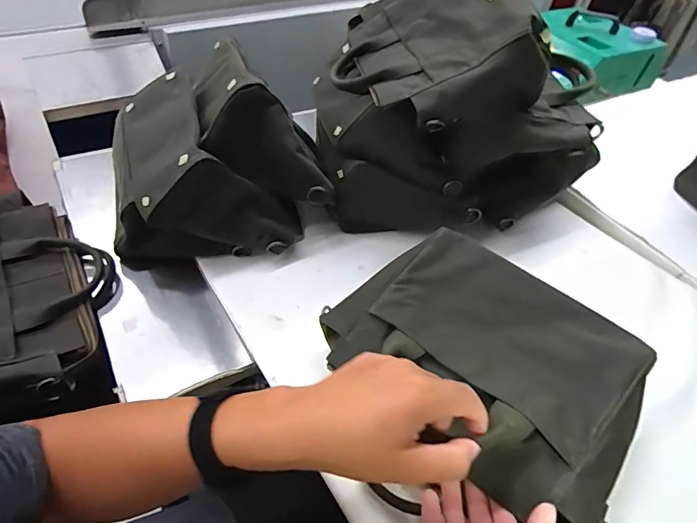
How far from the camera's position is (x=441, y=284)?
492 mm

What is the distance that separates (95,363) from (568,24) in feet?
4.757

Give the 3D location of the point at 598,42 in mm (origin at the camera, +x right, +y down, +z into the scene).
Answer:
(660, -581, 1263)

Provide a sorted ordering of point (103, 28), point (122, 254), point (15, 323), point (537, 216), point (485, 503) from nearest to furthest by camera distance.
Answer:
point (485, 503), point (15, 323), point (122, 254), point (537, 216), point (103, 28)

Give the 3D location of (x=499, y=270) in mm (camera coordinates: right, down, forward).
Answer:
(158, 10, 494)

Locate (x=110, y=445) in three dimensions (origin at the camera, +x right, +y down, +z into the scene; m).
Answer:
(-0.184, 0.142, 0.335)

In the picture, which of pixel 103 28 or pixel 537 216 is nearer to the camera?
pixel 537 216

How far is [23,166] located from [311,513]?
2.618 ft

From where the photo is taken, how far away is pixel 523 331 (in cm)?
46.3

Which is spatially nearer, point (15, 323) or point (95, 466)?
point (95, 466)

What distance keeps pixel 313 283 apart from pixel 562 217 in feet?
1.482

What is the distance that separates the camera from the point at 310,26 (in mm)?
1101

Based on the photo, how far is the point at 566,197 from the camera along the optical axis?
2.649ft

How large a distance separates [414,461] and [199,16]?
3.522ft

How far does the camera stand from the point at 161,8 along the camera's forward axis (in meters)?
0.982

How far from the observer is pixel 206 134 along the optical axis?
1.741 feet

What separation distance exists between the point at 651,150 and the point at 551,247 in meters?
0.385

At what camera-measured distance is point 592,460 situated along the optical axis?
1.299ft

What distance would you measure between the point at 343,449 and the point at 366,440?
16 mm

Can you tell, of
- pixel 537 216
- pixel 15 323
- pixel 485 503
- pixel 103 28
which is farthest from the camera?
pixel 103 28

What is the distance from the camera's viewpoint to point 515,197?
27.65 inches

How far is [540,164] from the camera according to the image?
0.675m
